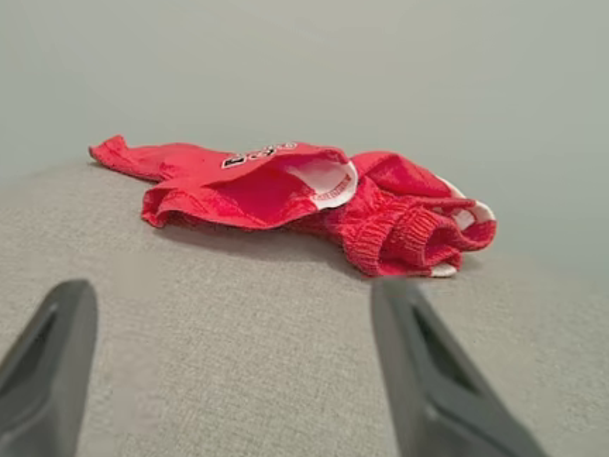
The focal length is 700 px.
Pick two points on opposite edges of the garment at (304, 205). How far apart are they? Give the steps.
Actual size: about 24.8 cm
Endpoints: (150, 189), (495, 226)
Size in pixels = sqrt((495 - 150)^2 + (226 - 189)^2) = 347 px
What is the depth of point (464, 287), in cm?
45.6
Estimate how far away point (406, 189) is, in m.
0.481
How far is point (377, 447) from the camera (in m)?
0.297
